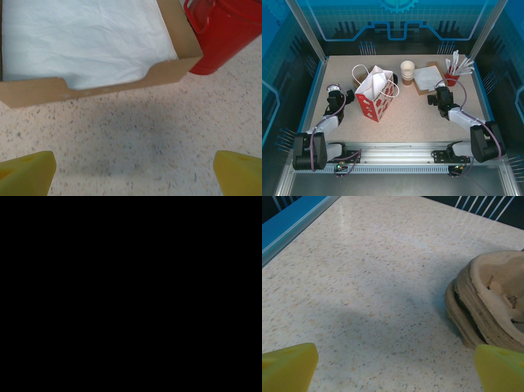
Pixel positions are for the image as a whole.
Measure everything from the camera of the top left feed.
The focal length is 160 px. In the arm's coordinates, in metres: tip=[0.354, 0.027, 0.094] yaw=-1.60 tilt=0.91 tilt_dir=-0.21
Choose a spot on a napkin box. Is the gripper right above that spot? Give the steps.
Napkin box: pixel (99, 89)
Spot straight below the gripper: (116, 164)
Error right in the image ≈ -0.024 m
Error up in the image ≈ 0.076 m
Image right, in the arm's axes = (cos(yaw), sin(yaw)) = (cos(-1.60), sin(-1.60)) = (-0.029, -1.000)
Image up, in the arm's axes = (-sin(yaw), cos(yaw)) = (1.000, -0.029)
Move = error right · image right + error up · image up = -0.024 · (-0.029, -1.000) + 0.076 · (1.000, -0.029) = (0.077, 0.022) m
New position = tip + move = (0.354, 0.027) + (0.077, 0.022) = (0.431, 0.049) m
Distance to move = √(0.077² + 0.022²) = 0.080 m
Lined up (within 0.02 m)? 0.080 ≥ 0.02, so no
